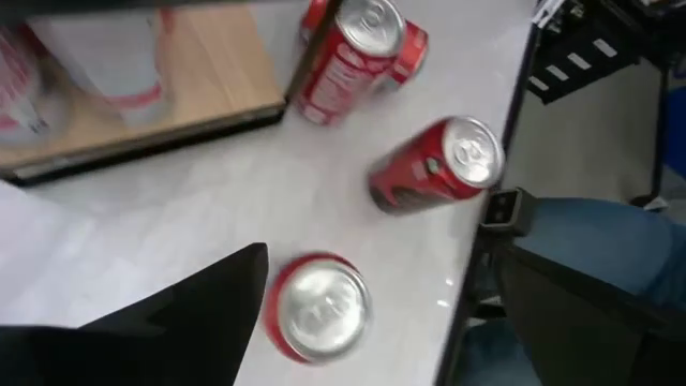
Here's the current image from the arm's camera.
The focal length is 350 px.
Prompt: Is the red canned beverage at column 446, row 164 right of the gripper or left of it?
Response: right

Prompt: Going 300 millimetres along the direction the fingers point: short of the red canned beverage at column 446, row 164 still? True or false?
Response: false

